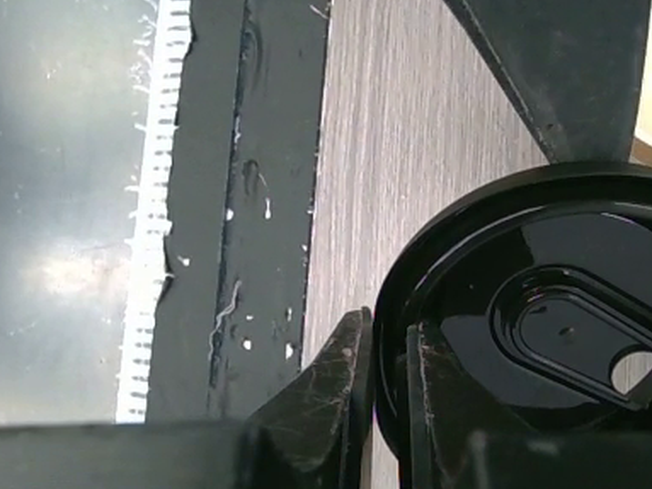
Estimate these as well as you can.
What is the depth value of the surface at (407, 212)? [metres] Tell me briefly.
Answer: Close to 0.409m.
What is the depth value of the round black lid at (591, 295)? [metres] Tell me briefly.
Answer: Close to 0.145m.
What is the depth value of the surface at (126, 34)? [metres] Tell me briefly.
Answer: Close to 0.493m.
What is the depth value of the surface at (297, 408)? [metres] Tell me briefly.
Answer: Close to 0.091m.
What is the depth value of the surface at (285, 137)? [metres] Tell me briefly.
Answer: Close to 0.444m.
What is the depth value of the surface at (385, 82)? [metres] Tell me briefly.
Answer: Close to 0.424m.
